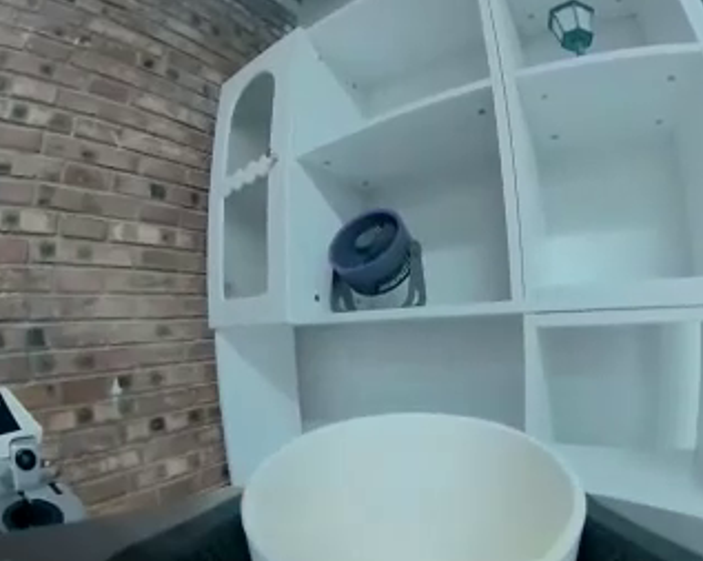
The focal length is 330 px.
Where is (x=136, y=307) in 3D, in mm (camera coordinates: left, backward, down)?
(537, -795, 51)

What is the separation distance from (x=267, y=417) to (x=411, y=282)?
0.575m

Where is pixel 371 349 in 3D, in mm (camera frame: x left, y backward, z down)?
(-49, -848, 175)

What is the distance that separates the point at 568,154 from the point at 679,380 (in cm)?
48.8

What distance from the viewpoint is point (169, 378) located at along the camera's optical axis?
2.715ft

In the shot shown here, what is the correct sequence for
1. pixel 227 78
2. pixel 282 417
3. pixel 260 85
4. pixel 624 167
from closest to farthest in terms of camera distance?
pixel 624 167, pixel 260 85, pixel 282 417, pixel 227 78

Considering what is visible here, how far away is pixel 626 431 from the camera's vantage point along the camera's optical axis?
46.4 cm

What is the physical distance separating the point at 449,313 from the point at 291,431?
0.702 metres

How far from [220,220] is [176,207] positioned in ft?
0.682

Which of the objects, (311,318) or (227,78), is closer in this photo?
(311,318)

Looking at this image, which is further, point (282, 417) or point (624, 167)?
point (282, 417)

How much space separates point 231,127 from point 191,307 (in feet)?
1.565

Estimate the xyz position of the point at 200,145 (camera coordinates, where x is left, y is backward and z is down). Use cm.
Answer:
(45.2, -97.9, -40.5)

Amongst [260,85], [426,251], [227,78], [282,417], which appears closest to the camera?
[426,251]

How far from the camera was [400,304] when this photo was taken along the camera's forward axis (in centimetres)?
59.4

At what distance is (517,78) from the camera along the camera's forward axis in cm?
40.6

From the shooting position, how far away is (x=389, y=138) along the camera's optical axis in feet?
1.947

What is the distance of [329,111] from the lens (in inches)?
30.35

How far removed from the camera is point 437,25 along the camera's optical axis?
0.655 m

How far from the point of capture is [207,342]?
0.929 m

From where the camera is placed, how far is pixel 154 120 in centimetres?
86.7

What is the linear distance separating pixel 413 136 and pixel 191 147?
0.693 metres

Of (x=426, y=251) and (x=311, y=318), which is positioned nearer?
(x=311, y=318)
